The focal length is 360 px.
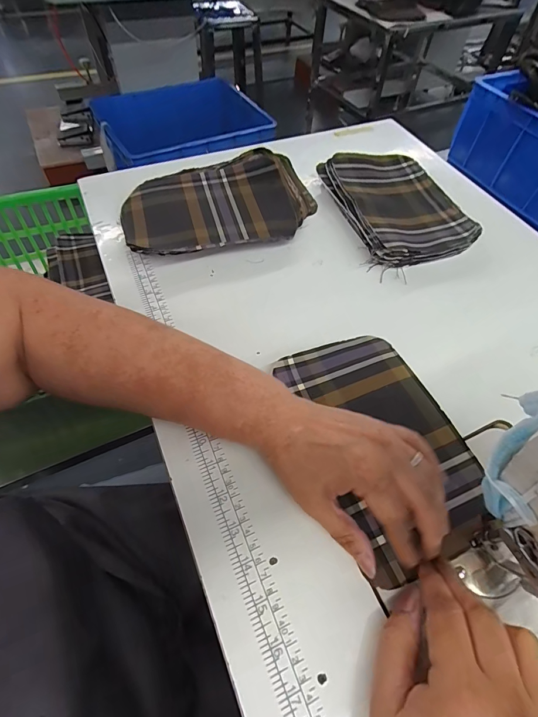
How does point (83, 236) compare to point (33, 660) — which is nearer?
point (33, 660)

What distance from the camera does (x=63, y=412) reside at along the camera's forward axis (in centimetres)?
59.7

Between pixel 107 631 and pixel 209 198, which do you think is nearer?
pixel 107 631

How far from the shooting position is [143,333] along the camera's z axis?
0.27m

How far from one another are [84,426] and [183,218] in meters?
0.39

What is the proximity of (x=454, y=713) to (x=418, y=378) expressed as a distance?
235 millimetres

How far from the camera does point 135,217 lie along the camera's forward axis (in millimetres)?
439

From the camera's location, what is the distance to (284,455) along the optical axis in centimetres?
26.0

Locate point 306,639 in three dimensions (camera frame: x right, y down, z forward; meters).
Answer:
(0.024, 0.181, 0.233)

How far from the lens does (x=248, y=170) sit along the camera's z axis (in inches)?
18.57

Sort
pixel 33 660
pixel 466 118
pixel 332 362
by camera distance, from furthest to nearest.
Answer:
pixel 466 118, pixel 332 362, pixel 33 660

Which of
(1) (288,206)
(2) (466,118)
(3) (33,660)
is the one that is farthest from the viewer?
(2) (466,118)

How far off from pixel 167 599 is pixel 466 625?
300 millimetres

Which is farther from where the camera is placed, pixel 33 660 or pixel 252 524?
pixel 252 524

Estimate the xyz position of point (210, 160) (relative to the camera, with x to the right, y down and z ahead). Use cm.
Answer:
(-8.3, -28.0, 51.1)

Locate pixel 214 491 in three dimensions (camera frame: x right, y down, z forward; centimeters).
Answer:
(-4.2, 10.4, 28.1)

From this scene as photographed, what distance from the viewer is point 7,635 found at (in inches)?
7.00

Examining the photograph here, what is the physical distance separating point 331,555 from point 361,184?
0.45 m

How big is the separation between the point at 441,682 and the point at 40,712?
0.20 meters

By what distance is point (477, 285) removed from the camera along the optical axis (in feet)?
1.36

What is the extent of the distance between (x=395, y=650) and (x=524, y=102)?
115.4 cm

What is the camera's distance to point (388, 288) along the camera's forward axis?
1.361 feet

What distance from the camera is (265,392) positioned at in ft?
0.89
